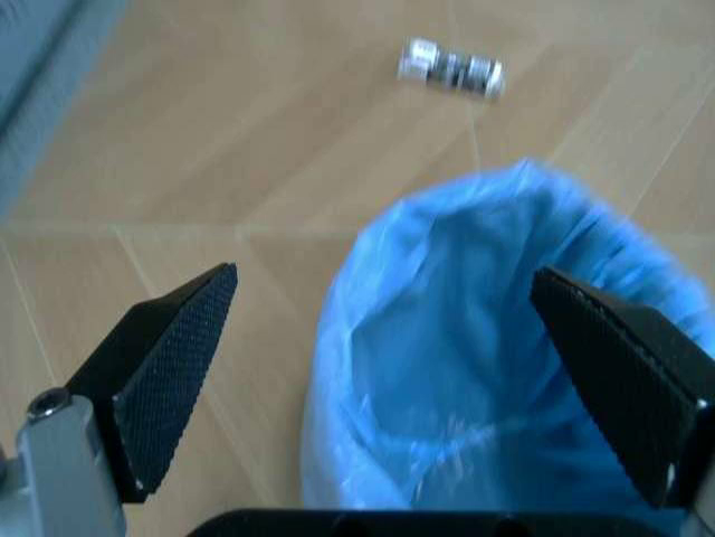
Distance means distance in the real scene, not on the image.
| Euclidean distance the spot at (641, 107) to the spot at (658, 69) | 11.0cm |
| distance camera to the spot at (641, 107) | 66.9cm |
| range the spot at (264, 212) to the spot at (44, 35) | 60.7cm |
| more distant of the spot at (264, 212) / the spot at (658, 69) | The spot at (658, 69) |
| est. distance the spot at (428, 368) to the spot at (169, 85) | 68.7cm |
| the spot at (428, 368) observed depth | 37.5cm |
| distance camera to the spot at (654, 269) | 22.8cm |
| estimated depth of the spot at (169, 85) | 73.5cm |
